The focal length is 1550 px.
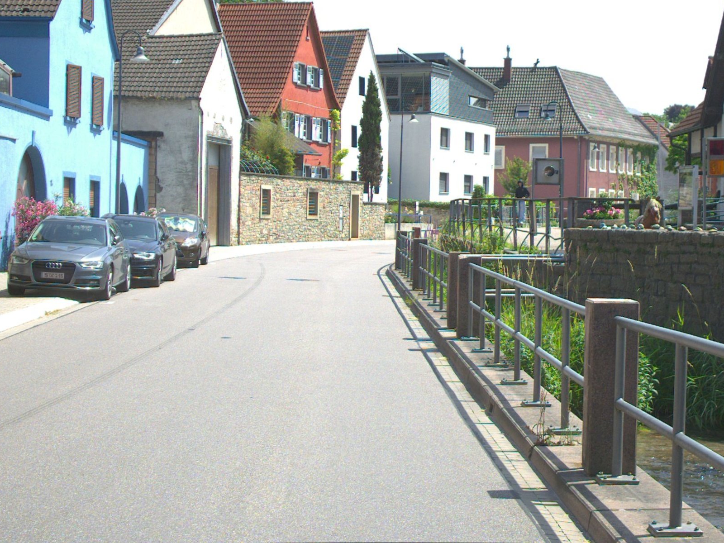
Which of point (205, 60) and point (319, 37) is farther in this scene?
point (319, 37)

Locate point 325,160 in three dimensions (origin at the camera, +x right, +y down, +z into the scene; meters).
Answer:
(-1.84, -5.52, 77.79)

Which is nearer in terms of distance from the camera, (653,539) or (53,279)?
(653,539)

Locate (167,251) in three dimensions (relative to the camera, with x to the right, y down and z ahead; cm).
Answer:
(-407, -42, 3254)

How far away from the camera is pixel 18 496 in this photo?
905cm

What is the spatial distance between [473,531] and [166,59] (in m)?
52.0

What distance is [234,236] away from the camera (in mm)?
61670

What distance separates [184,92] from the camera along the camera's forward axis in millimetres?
57035

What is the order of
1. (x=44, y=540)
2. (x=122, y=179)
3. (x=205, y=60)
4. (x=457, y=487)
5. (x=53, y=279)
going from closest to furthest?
(x=44, y=540) → (x=457, y=487) → (x=53, y=279) → (x=122, y=179) → (x=205, y=60)

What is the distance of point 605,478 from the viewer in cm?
968

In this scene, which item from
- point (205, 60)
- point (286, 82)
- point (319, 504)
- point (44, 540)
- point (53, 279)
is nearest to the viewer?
point (44, 540)

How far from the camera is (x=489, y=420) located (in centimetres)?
1399

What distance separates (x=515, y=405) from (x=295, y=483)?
420 centimetres

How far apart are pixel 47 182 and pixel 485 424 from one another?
28895mm

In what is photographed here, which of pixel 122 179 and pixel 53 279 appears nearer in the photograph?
pixel 53 279

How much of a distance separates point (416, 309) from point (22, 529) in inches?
814

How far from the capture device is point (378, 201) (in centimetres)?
7729

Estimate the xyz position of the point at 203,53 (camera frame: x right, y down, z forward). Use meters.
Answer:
(-6.02, -8.26, 59.06)

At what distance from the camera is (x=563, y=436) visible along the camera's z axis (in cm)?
1141

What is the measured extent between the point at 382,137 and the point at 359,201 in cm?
559

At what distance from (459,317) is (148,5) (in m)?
41.7

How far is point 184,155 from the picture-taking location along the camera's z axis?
57.2 metres

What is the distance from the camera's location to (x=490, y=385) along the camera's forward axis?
15757 mm
